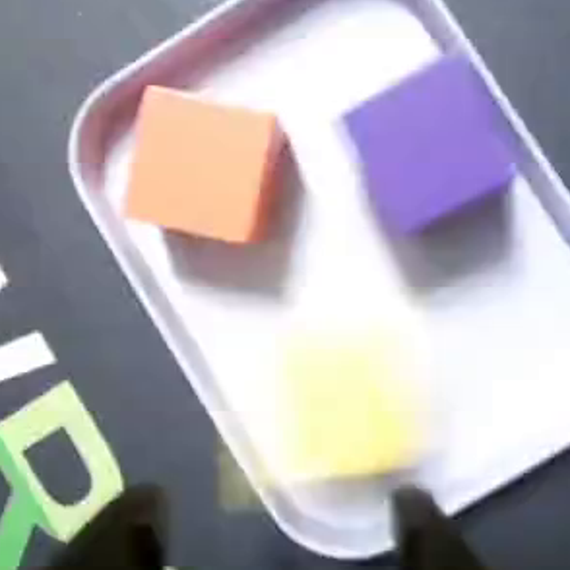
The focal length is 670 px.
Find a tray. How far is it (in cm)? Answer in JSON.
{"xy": [528, 313], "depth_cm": 13.6}
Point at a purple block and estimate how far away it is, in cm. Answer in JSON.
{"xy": [433, 138], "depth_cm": 11.2}
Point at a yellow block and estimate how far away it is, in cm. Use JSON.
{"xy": [351, 398], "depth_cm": 13.9}
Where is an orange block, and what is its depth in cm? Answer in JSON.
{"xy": [204, 156], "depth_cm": 11.8}
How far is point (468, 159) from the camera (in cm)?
11.1
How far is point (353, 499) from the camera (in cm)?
13.9
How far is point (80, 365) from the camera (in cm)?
14.4
